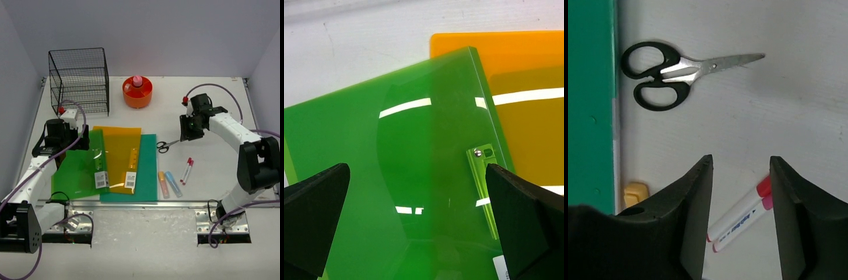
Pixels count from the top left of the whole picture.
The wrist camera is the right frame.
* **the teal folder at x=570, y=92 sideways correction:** left 0.150 m
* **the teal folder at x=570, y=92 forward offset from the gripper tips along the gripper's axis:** 0.091 m
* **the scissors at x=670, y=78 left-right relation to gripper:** left
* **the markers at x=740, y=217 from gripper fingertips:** 0.134 m
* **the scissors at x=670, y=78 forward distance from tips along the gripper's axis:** 0.088 m
